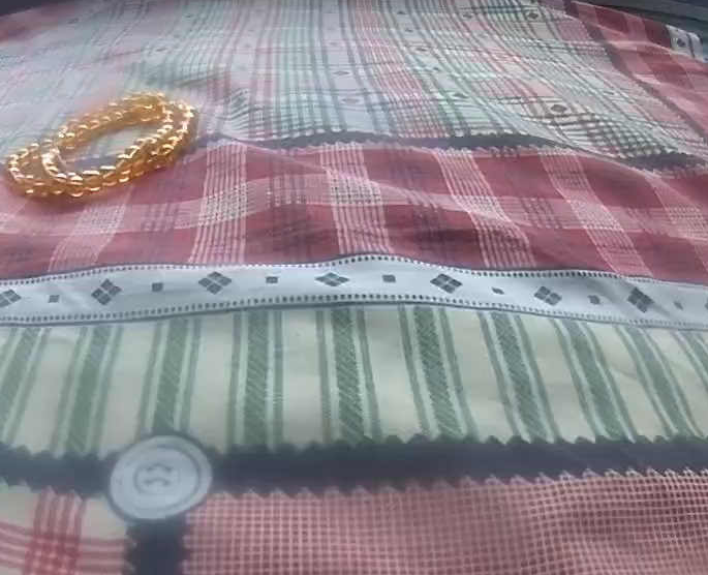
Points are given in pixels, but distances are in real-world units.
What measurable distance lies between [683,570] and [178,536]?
11.0cm

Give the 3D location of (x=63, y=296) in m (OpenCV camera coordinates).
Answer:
(-0.087, -0.001, 0.180)

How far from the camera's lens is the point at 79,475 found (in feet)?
0.420

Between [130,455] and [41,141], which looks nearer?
[130,455]

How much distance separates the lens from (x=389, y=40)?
40.5 centimetres

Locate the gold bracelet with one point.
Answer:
(101, 147)

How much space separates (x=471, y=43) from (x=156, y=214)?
0.286 m

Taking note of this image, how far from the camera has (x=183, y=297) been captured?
0.585 feet

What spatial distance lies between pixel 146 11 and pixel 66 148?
260mm

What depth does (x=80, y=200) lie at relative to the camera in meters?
0.232

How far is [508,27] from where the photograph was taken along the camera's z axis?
0.467 metres

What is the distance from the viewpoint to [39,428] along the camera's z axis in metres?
0.138

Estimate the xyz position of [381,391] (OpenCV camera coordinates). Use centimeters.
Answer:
(0.7, 2.5, 15.3)

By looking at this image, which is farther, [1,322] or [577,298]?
[577,298]

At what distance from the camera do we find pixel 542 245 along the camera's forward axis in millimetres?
210

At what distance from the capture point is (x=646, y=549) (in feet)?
0.395

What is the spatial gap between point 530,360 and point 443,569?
0.068 metres

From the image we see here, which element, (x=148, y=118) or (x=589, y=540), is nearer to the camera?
(x=589, y=540)
